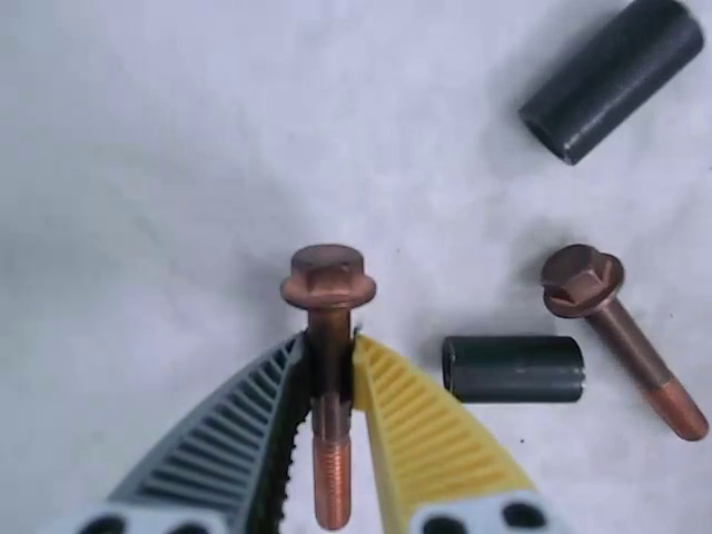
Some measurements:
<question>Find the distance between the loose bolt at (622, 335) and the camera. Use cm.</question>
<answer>I'd say 13.4 cm.</answer>
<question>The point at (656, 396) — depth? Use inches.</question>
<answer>Roughly 5.6 in from the viewpoint.</answer>
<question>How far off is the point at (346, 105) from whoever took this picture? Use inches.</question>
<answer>4.9 in, roughly.</answer>
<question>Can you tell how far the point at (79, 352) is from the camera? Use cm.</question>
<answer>Somewhere near 14.7 cm.</answer>
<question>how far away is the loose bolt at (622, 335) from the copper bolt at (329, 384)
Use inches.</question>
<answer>I get 3.1 in.</answer>
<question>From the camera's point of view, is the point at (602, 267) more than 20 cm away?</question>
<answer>no</answer>
